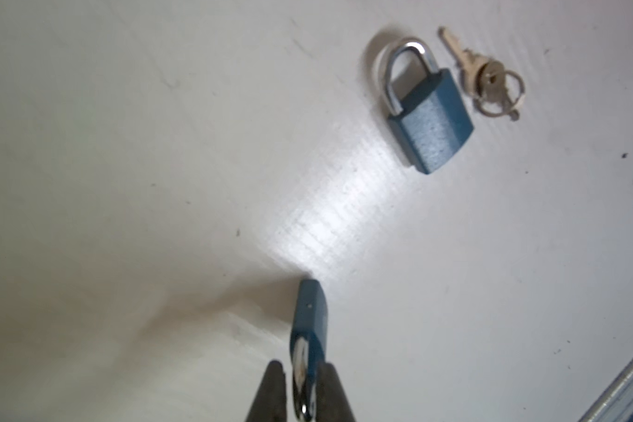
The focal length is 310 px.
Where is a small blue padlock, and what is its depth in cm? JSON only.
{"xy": [312, 312], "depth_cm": 10.4}
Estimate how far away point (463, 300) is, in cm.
15.6
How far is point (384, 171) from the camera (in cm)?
11.7
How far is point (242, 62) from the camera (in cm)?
9.0
